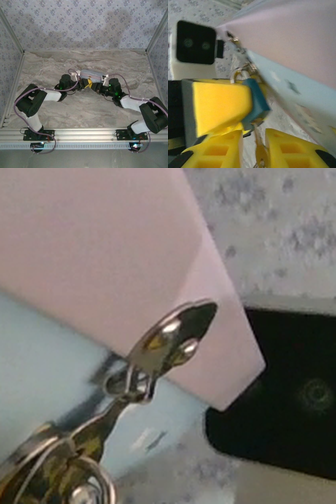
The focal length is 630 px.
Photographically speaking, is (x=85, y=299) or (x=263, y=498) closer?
(x=85, y=299)

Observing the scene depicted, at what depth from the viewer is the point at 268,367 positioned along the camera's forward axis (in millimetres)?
163

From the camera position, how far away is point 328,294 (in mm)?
654

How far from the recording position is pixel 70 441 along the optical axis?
79 millimetres

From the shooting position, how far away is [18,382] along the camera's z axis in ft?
0.215

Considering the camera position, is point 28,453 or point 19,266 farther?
point 28,453

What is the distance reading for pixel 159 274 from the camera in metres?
0.071

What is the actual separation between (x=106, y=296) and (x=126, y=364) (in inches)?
0.60

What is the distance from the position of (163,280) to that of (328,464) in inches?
4.08

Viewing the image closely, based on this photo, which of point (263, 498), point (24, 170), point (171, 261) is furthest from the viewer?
point (263, 498)

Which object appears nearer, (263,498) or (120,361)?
(120,361)

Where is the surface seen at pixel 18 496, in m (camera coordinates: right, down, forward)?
(-0.018, 0.020, 0.074)

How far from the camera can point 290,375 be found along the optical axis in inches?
6.33

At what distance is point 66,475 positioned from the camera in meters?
0.079

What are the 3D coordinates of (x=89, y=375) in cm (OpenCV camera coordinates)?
(-1.0, 0.5, 7.5)

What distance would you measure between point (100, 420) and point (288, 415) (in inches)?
3.51

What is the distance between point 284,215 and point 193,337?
584 millimetres

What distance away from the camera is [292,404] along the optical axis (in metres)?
0.162

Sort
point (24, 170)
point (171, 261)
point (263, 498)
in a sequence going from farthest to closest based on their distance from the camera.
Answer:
point (263, 498) > point (171, 261) > point (24, 170)

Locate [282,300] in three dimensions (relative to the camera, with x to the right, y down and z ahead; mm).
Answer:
(29, -9, 167)

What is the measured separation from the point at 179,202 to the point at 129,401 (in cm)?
3.1

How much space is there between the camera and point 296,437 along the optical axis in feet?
0.537
